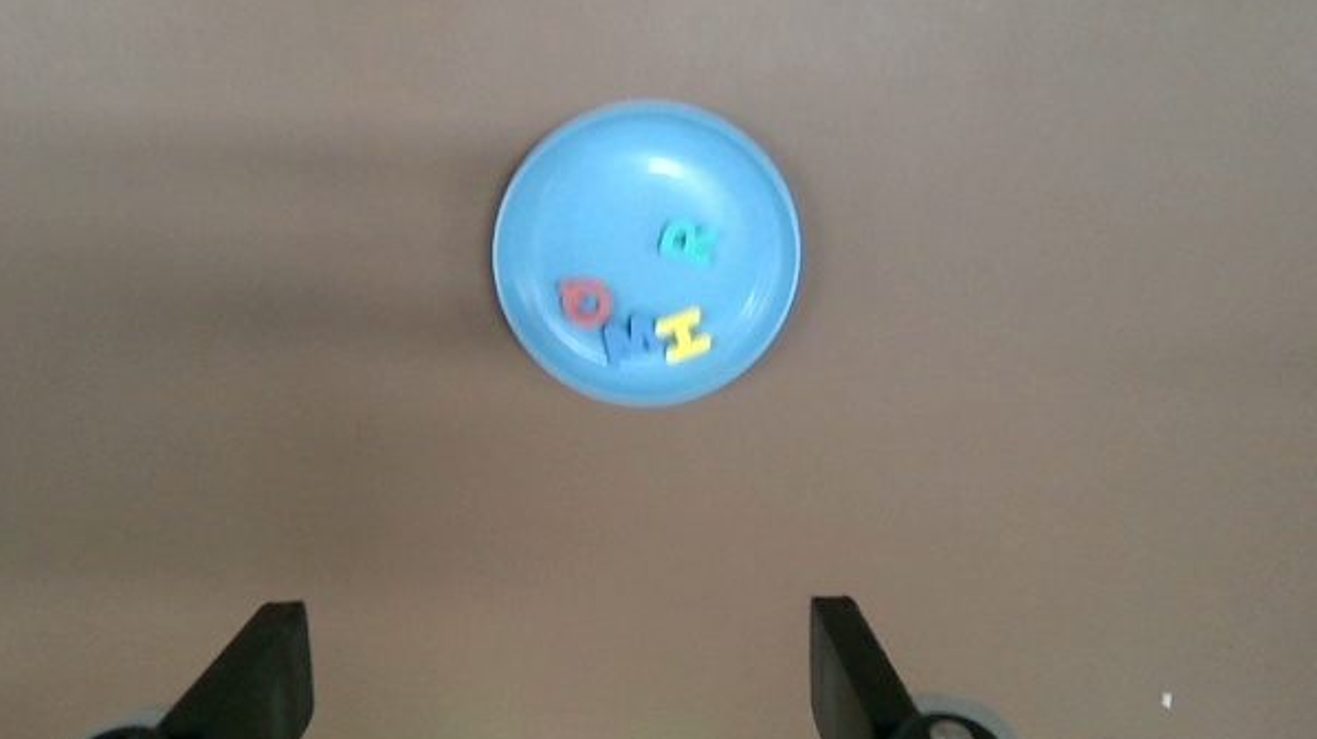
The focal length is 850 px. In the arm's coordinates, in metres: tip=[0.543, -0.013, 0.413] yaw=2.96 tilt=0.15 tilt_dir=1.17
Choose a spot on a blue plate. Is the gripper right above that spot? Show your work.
Blue plate: pixel (645, 251)
Going straight down, the gripper lands at: (615, 226)
Error right in the image ~ 0.019 m
Error up in the image ~ -0.017 m
Image right, in the arm's axes = (cos(yaw), sin(yaw)) = (cos(2.96), sin(2.96)) = (-0.984, 0.181)
Image up, in the arm's axes = (-sin(yaw), cos(yaw)) = (-0.181, -0.984)
Move = error right * image right + error up * image up = 0.019 * (-0.984, 0.181) + (-0.017) * (-0.181, -0.984) = (-0.016, 0.020) m
Goal = tip + move = (0.543, -0.013) + (-0.016, 0.020) = (0.527, 0.007) m
Distance to move = sqrt((-0.016)**2 + 0.020**2) = 0.026 m
Lined up (within 0.02 m)? 0.026 >= 0.02, so no
